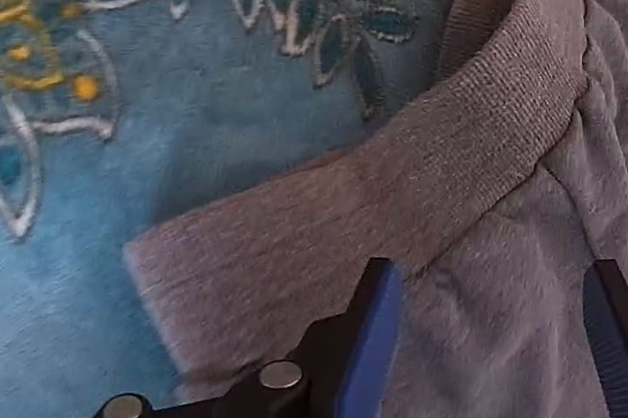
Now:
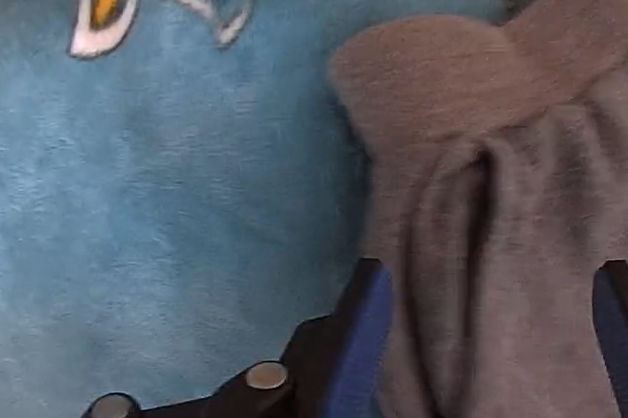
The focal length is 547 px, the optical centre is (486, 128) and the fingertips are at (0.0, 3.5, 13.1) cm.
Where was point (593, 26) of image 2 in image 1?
[466, 152]
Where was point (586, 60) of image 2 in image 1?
[453, 204]
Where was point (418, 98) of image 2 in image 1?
[209, 324]
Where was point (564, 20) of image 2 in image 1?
[431, 145]
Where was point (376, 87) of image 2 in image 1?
[166, 306]
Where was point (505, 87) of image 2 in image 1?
[325, 277]
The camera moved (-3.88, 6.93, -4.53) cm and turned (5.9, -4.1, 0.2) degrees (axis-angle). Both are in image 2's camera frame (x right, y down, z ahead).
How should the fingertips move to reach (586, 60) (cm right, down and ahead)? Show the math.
Match in image 1: (453, 204)
Lens distortion: small
Without the rotation = (453, 204) rotated by (-5.9, 4.1, -0.2) degrees = (492, 262)
Disparity in y = 262 − 60 = 202 px
Pixels from centre = 262 − 128 = 134 px
Depth = (focal length × move down − pixels from centre × move ahead) / disparity = (547 × 6.93 − 134 × (-4.53)) / 202 = (3790.71 − (-607.02)) / 202 = 4397.73 / 202 = 21.8 cm
Right of the camera = (x − centre x) × depth / focal length = (586 − 486) × 21.8 / 547 = 4.0 cm
Down from the camera = (y − centre y) × depth / focal length = (60 − 128) × 21.8 / 547 = -2.7 cm
Offset = (right, down, depth) − fingertips = (4.0, -2.7, 21.8) − (0.0, 3.5, 13.1) = (4.0, -6.2, 8.7) cm
Between the fingers? no
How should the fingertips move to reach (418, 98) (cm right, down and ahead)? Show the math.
Match in image 1: (209, 324)
Lens distortion: significant, but it mostly cancels in the depth
Without the rotation = (209, 324) rotated by (-5.9, 4.1, -0.2) degrees = (247, 383)
Disparity in y = 383 − 98 = 285 px
Pixels from centre = 383 − 128 = 255 px
Depth = (focal length × move down − pixels from centre × move ahead) / disparity = (547 × 6.93 − 255 × (-4.53)) / 285 = (3790.71 − (-1155.15)) / 285 = 4945.86 / 285 = 17.4 cm
Right of the camera = (x − centre x) × depth / focal length = (418 − 486) × 17.4 / 547 = -2.2 cm
Down from the camera = (y − centre y) × depth / focal length = (98 − 128) × 17.4 / 547 = -1.0 cm
Offset = (right, down, depth) − fingertips = (-2.2, -1.0, 17.4) − (0.0, 3.5, 13.1) = (-2.2, -4.5, 4.3) cm
Between the fingers? no
